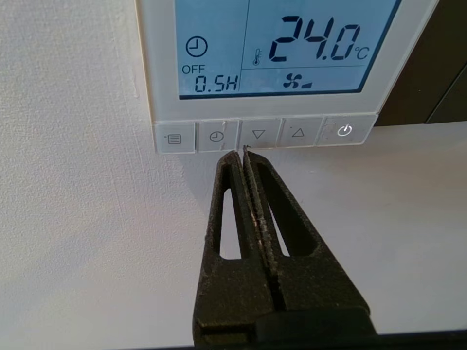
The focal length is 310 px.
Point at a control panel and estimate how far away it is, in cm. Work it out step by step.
Position in the image: (274, 109)
Edges: (145, 76), (398, 76)
Size in pixels = 398 - 145 = 253 px
True size ≈ 8.2 cm
Depth = focal length · true size / size in pixels = 310 · 8.2 / 253 = 10.0 cm
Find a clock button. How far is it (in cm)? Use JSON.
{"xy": [217, 136], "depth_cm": 11.5}
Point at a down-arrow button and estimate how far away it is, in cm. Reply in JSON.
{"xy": [258, 134], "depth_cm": 11.6}
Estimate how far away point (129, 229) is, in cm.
18.0
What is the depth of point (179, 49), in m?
0.09
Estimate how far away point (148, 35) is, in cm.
8.6
